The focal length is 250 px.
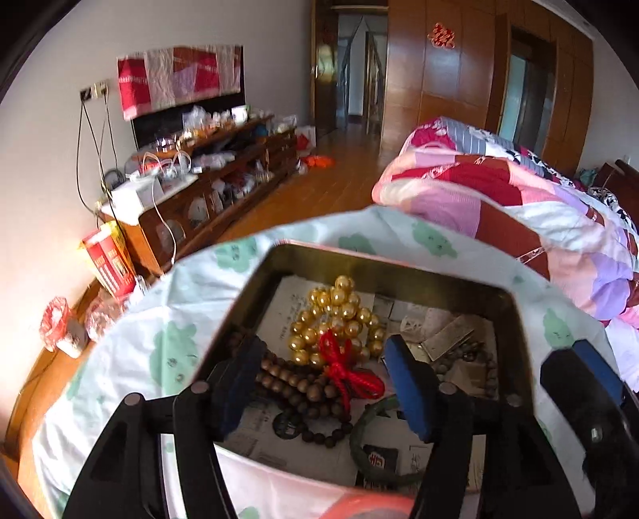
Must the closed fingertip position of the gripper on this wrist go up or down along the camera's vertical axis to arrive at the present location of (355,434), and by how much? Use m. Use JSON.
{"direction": "down", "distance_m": 0.058}

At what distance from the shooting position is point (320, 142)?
2.729 m

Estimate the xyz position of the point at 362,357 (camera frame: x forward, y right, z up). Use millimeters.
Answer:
(161, 28, -56)

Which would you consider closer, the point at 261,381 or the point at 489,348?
the point at 261,381

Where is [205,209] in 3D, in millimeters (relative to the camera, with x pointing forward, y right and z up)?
(1129, -594, 337)

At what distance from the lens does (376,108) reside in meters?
3.047

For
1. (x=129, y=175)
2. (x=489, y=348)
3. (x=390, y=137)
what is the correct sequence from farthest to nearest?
(x=390, y=137), (x=129, y=175), (x=489, y=348)

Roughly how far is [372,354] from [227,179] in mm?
1409

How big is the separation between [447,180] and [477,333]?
58.2 centimetres

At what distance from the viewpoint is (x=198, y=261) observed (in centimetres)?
22.3

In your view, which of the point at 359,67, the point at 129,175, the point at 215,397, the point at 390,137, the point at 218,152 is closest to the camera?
the point at 215,397

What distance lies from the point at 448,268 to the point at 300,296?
15.0cm

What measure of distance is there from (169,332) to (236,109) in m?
1.410

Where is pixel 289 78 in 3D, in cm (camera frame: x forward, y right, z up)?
(187.8, -32.6, 200.2)

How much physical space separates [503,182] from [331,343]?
2.311 ft

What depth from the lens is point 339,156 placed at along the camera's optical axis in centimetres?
234.3

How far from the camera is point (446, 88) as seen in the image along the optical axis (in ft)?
5.978

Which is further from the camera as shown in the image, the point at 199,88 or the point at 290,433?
the point at 199,88

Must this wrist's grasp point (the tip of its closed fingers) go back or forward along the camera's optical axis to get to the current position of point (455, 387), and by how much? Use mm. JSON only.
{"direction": "back", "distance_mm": 60}

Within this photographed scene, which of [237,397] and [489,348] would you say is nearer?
[237,397]

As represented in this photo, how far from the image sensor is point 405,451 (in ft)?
0.386

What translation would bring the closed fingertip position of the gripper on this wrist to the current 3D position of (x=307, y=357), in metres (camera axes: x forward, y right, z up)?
(0.018, -0.009, -0.017)

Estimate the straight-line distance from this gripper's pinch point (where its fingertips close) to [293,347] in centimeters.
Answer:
3.6

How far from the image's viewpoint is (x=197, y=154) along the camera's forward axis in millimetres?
1062

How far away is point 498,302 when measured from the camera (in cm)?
16.5

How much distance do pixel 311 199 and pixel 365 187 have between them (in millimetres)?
482

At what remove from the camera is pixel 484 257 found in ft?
0.789
